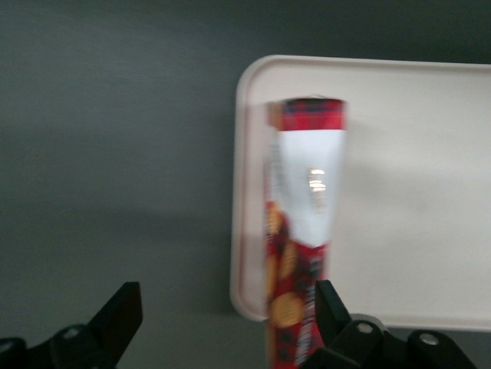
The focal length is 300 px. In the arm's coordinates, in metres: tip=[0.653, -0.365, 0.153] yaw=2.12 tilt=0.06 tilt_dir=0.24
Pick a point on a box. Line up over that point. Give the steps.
Box: at (307, 223)
Going straight down, the gripper lands at: (237, 208)
Error right in the picture ≈ 0.052 m
Error up in the picture ≈ 0.020 m (measured parallel to the ground, though from here the point appears below the landing spot)
Picture right, in the arm's axes = (cos(yaw), sin(yaw)) = (cos(2.12), sin(2.12)) = (-0.522, 0.853)
Picture up, in the arm's axes = (-sin(yaw), cos(yaw)) = (-0.853, -0.522)
Move = error right × picture right + error up × picture up = 0.052 × (-0.522, 0.853) + 0.020 × (-0.853, -0.522) = (-0.044, 0.034) m
Target = tip + move = (0.653, -0.365) + (-0.044, 0.034) = (0.609, -0.331) m
Distance to move = √((-0.044)² + 0.034²) = 0.056 m
Lined up to begin with (within 0.02 m)? 0.056 ≥ 0.02, so no
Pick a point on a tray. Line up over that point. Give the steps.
Tray: at (414, 193)
Going straight down, the gripper lands at: (237, 208)
Error right in the picture ≈ 0.178 m
Error up in the picture ≈ 0.015 m
Picture right, in the arm's axes = (cos(yaw), sin(yaw)) = (cos(2.12), sin(2.12)) = (-0.522, 0.853)
Picture up, in the arm's axes = (-sin(yaw), cos(yaw)) = (-0.853, -0.522)
Move = error right × picture right + error up × picture up = 0.178 × (-0.522, 0.853) + 0.015 × (-0.853, -0.522) = (-0.106, 0.144) m
Target = tip + move = (0.653, -0.365) + (-0.106, 0.144) = (0.547, -0.221) m
Distance to move = √((-0.106)² + 0.144²) = 0.179 m
Lined up to begin with (within 0.02 m)? 0.179 ≥ 0.02, so no
